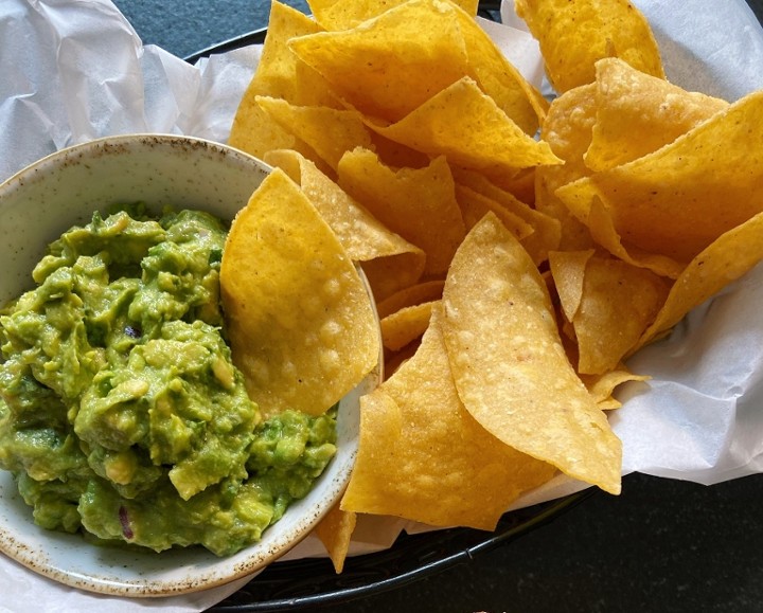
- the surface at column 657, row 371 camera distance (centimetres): 37.5
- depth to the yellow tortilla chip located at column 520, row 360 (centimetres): 35.7
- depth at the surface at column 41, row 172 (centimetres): 36.5
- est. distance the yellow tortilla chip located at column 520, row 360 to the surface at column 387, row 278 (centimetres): 5.2
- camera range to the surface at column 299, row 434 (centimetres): 34.7
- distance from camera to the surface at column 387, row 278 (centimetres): 38.4
